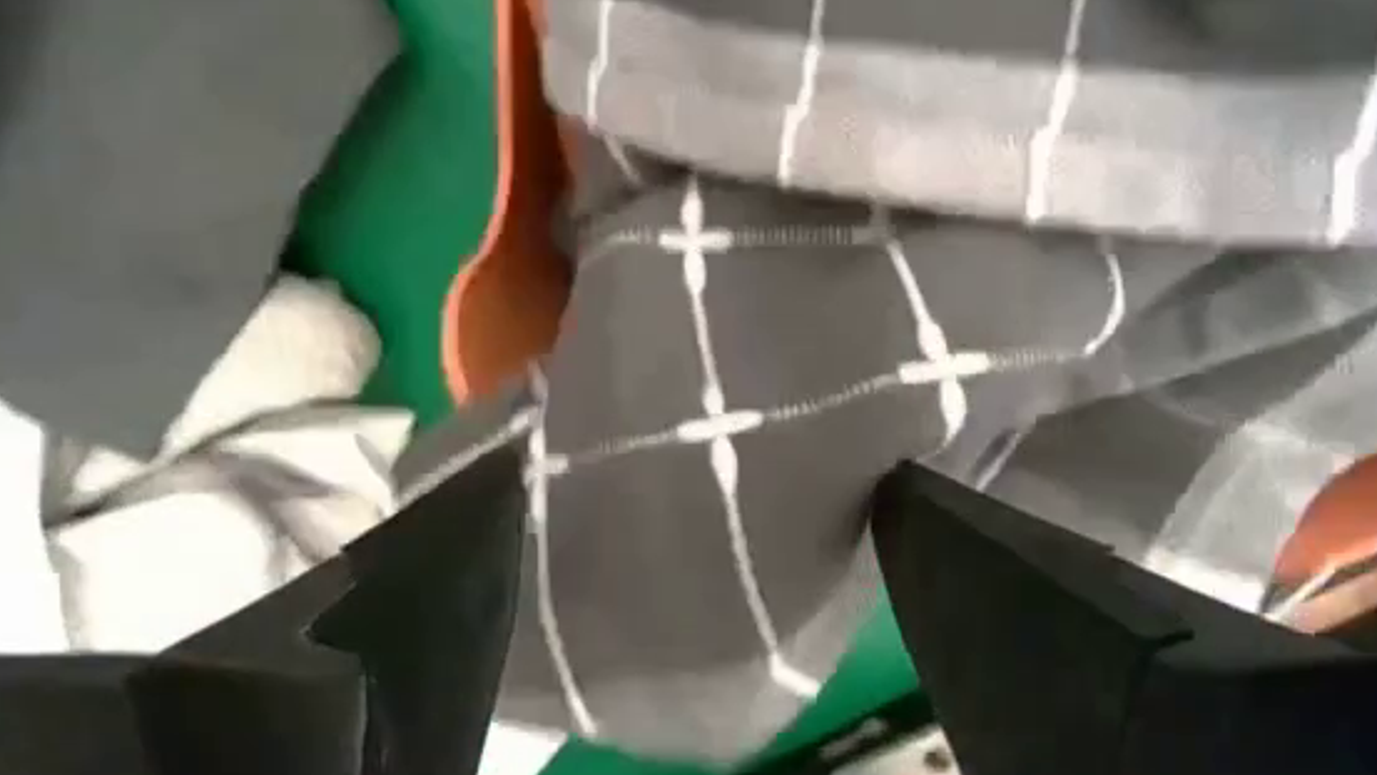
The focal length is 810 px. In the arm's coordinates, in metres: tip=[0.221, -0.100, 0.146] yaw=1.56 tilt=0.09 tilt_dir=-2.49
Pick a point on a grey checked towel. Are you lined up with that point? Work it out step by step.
Grey checked towel: pixel (979, 220)
Going straight down, the gripper lands at: (705, 485)
Error right in the picture ≈ 0.039 m
Error up in the picture ≈ 0.033 m
Picture right, in the arm's axes = (cos(yaw), sin(yaw)) = (cos(1.56), sin(1.56)) = (0.011, 1.000)
Picture up, in the arm's axes = (-sin(yaw), cos(yaw)) = (-1.000, 0.011)
Move = error right × picture right + error up × picture up = 0.039 × (0.011, 1.000) + 0.033 × (-1.000, 0.011) = (-0.033, 0.039) m
New position = tip + move = (0.221, -0.100) + (-0.033, 0.039) = (0.188, -0.061) m
Length of the move = √((-0.033)² + 0.039²) = 0.051 m
Lined up (within 0.02 m)? 0.051 ≥ 0.02, so no
